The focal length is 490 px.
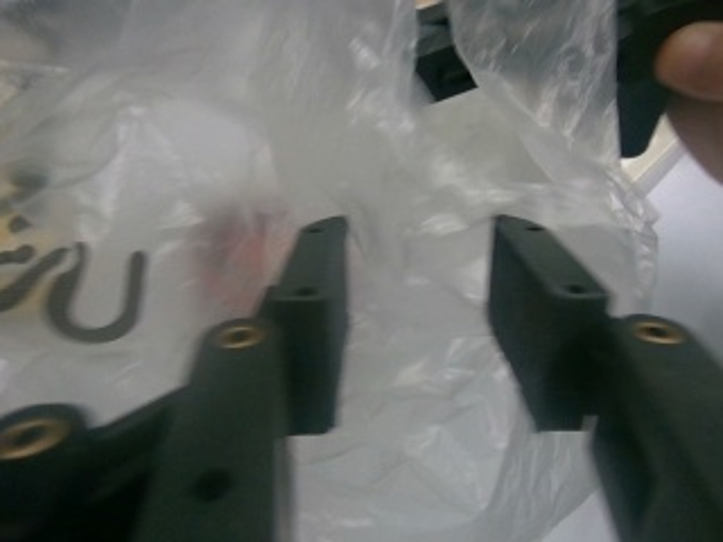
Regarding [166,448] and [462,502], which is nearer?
[166,448]

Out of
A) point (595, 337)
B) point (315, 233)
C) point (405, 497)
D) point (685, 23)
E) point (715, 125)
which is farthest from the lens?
point (405, 497)

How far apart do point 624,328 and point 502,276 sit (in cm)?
3.2

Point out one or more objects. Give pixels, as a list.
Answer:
- film (190, 136)

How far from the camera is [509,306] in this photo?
0.326ft

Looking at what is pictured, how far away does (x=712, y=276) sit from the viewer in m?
0.385

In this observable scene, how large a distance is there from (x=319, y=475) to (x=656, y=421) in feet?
0.676

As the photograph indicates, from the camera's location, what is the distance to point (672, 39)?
145 mm

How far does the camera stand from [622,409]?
0.066 meters

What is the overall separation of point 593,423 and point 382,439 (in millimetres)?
189

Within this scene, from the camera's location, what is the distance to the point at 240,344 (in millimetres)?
78

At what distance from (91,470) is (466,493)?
0.221 metres

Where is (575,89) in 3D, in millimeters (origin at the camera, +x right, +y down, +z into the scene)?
(69, -58, 153)

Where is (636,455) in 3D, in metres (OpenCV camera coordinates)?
(0.036, 0.024, 0.063)

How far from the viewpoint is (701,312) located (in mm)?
357

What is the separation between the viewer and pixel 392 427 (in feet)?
0.839

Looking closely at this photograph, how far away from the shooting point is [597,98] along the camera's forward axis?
5.90 inches

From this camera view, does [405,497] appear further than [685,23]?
Yes
